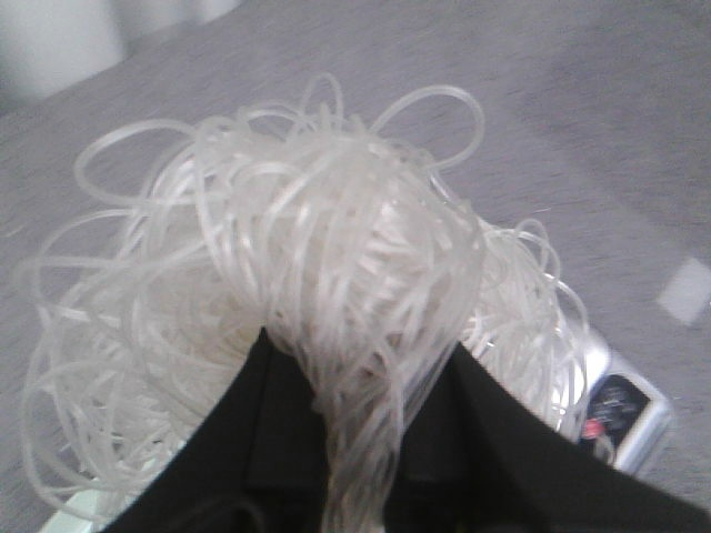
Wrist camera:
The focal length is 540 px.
- Find the distance between pixel [270, 494] and the camera. Answer in cm. Roughly is fine.
- Depth: 7 centimeters.
- Compute the depth of pixel [291, 395] in camera coordinates. Answer in cm. Roughly is fine.
- The depth is 9 centimeters.
- Between pixel [104, 119] and pixel [244, 374], what's closest to the camera?
- Pixel [244, 374] is closer.
